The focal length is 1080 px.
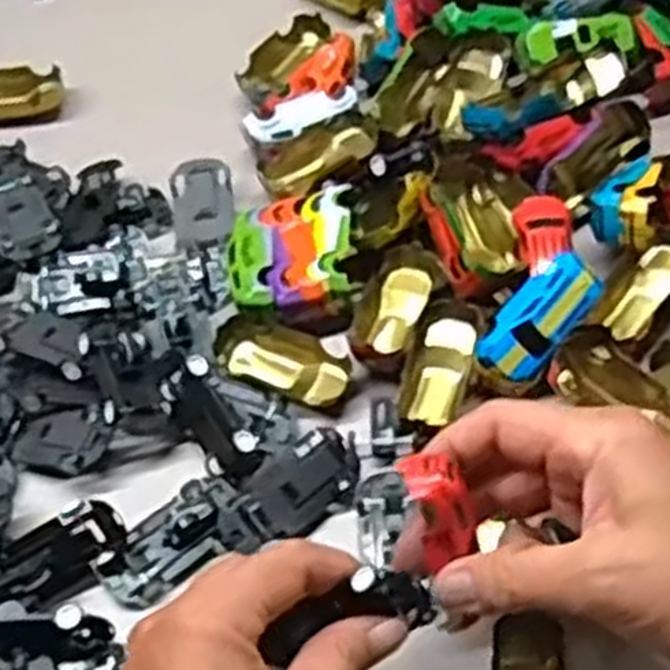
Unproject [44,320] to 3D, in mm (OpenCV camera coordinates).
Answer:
(-135, -6, 505)

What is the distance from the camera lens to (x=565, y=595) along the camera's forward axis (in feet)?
1.08

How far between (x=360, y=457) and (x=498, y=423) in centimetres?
11.5

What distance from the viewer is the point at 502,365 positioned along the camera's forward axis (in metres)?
0.48

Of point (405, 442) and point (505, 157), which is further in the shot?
point (505, 157)

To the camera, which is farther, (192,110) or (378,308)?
(192,110)

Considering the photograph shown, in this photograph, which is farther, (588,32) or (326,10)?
(326,10)

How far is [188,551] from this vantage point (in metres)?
0.46

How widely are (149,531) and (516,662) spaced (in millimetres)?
161

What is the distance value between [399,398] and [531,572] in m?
0.16

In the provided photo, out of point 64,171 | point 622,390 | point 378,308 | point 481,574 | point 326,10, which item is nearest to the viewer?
point 481,574

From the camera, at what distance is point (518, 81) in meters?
0.59

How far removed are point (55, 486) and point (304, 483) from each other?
0.12m

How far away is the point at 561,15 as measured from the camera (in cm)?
59.3

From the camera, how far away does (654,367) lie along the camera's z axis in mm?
484

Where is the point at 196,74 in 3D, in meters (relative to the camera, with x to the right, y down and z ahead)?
(-0.078, -0.147, 0.622)

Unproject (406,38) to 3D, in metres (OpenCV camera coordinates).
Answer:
(0.039, -0.162, 0.605)

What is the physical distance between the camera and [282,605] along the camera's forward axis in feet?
1.14

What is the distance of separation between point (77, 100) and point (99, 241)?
0.12 meters

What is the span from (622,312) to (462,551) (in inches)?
7.80

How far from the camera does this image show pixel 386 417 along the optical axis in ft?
1.56

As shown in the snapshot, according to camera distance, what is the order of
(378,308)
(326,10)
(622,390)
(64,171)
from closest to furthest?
(622,390), (378,308), (64,171), (326,10)

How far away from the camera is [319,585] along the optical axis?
0.36m
